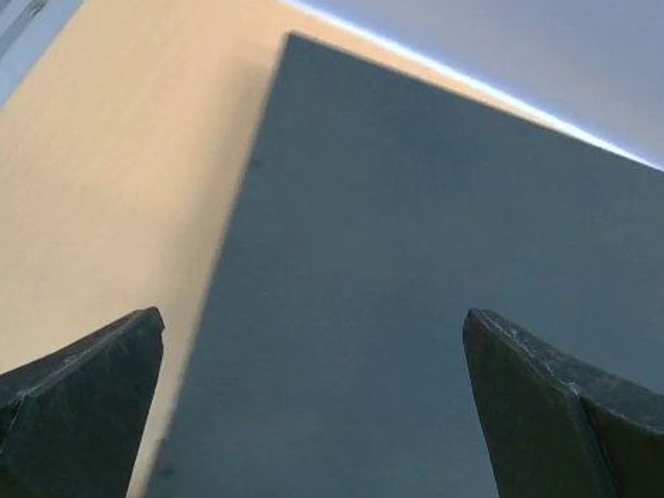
the spot at pixel (81, 260) depth (from camera)	29 centimeters
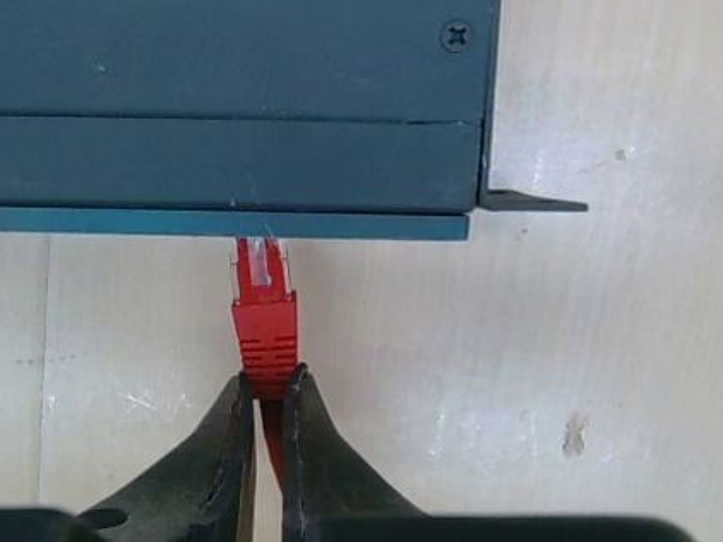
the spot at pixel (386, 277) depth (from camera)	17 centimeters
